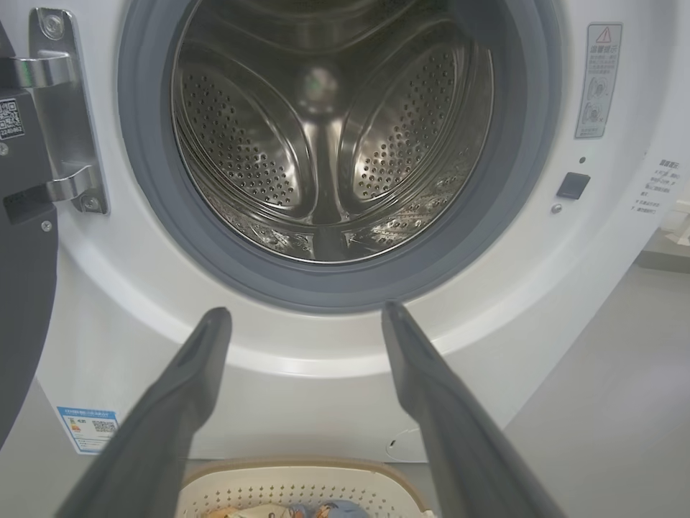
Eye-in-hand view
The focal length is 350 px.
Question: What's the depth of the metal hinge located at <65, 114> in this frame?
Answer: Roughly 22.8cm

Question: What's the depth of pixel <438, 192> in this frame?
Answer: Roughly 61.5cm

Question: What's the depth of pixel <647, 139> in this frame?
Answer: Roughly 28.8cm

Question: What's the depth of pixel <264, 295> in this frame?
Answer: Roughly 34.3cm

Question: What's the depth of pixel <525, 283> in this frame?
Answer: Roughly 36.8cm

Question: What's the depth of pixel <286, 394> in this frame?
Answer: Roughly 39.9cm

